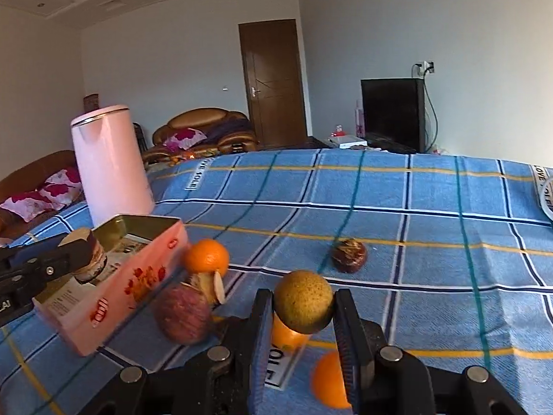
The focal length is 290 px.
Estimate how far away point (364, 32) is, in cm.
210.5
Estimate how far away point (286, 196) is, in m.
0.46
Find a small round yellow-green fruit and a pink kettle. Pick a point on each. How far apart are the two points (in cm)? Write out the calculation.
Small round yellow-green fruit: pixel (303, 305), depth ≈ 11.0 cm
Pink kettle: pixel (111, 168), depth ≈ 42.5 cm
Offset in the image plane ≈ 35.4 cm
Depth offset = 42.5 - 11.0 = 31.5 cm
Straight-line distance = √(offset in the image plane² + depth offset²) = √(35.4² + 31.5²) = 47.4 cm
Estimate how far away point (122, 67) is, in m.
3.34
